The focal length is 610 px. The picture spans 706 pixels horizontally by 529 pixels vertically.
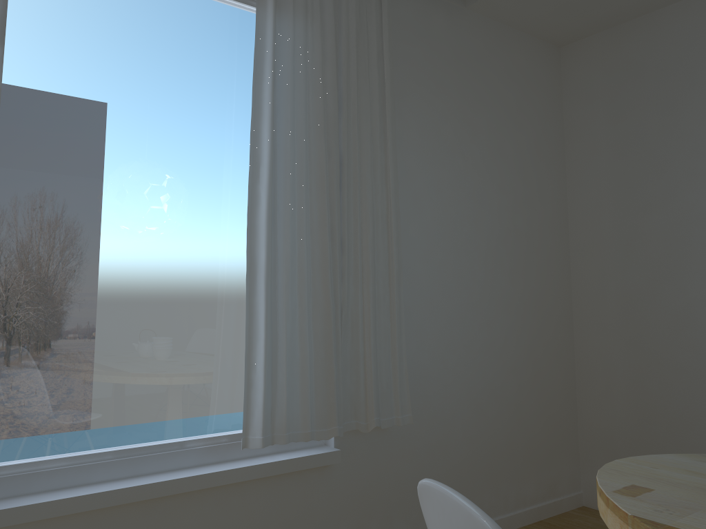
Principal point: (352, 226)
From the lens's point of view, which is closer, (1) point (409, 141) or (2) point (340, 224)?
(2) point (340, 224)

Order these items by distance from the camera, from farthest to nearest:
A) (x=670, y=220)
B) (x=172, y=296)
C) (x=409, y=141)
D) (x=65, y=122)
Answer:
1. (x=670, y=220)
2. (x=409, y=141)
3. (x=172, y=296)
4. (x=65, y=122)

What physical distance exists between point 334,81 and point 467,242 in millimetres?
1087

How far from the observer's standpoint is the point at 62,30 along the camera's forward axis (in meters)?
2.11

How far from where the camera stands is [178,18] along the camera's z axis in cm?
238

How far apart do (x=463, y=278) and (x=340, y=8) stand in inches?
55.6

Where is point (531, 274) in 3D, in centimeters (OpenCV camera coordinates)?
(99, 27, 338)

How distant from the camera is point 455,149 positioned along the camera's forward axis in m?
3.11

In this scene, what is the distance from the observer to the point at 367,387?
2.50m

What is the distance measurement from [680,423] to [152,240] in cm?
267

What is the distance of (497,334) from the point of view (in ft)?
10.4

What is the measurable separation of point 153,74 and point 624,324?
2686 mm

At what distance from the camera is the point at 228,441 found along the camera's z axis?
2306 millimetres

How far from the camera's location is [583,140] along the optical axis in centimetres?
360

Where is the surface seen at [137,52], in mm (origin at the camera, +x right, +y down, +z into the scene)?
(-800, -647, 2265)

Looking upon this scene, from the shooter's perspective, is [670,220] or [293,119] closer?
[293,119]

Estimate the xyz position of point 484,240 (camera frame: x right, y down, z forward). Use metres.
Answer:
(0.68, 0.08, 3.17)

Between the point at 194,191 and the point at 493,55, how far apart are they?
6.25 feet

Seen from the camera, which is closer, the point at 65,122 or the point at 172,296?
the point at 65,122

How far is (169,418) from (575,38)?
306cm

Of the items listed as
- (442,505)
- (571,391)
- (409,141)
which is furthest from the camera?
(571,391)

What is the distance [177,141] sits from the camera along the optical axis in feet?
7.62

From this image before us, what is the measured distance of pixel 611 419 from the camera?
3333 millimetres
